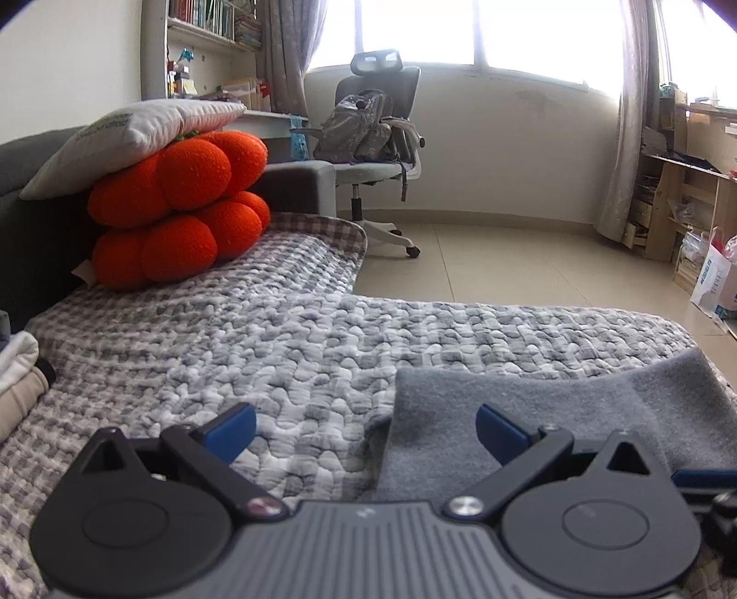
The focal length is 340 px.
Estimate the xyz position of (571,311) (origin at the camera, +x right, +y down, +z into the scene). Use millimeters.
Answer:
(239, -16, 348)

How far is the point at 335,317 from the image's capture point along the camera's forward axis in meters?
0.349

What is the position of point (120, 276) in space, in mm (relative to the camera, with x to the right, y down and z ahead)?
(-409, -81, 466)

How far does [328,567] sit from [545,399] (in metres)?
0.184

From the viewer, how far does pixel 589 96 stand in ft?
5.210

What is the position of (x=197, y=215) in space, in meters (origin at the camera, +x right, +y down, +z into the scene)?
(-0.285, -0.186, 0.518)

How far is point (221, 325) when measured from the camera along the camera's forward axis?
346mm

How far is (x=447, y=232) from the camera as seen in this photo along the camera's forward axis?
2033mm

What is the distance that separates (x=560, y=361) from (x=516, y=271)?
1400 mm

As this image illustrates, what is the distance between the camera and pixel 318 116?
75.00 inches

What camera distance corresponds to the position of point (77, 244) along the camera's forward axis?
514 mm

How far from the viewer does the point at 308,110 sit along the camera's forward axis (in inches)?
74.27

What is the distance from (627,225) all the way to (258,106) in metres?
2.485

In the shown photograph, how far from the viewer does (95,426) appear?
0.236 metres

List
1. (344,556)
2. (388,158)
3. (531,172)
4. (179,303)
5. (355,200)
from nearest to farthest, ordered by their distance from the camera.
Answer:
(344,556) → (179,303) → (388,158) → (355,200) → (531,172)

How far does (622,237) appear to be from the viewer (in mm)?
1817

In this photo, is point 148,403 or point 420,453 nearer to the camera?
point 420,453

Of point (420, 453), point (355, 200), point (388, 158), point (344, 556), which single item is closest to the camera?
point (344, 556)

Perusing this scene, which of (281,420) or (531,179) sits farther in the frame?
(531,179)

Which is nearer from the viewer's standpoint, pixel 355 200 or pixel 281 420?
pixel 281 420

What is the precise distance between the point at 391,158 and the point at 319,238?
969mm

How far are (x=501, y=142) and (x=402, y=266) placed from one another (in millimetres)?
1224

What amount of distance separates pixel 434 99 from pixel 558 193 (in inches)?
41.39
